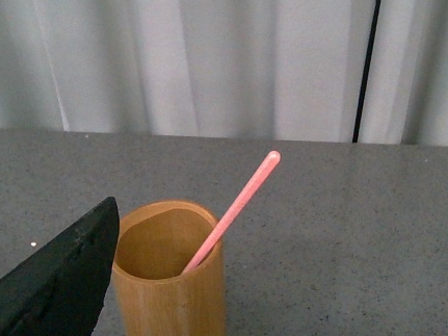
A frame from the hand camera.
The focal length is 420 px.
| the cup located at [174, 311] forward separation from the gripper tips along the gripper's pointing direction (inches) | 3.7 |
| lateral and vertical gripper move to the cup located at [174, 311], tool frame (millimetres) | left: 57; down: 178 |
